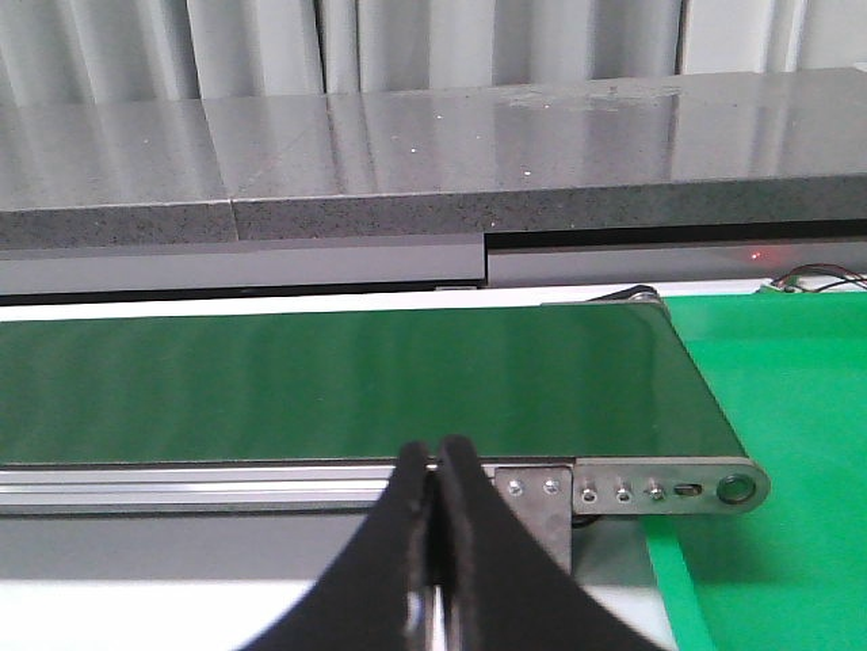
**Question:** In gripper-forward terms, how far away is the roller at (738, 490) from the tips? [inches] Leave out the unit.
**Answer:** 5.7

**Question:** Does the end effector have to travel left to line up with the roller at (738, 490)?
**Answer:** no

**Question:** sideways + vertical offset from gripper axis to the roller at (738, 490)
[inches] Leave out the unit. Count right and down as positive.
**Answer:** 5.1, 4.0

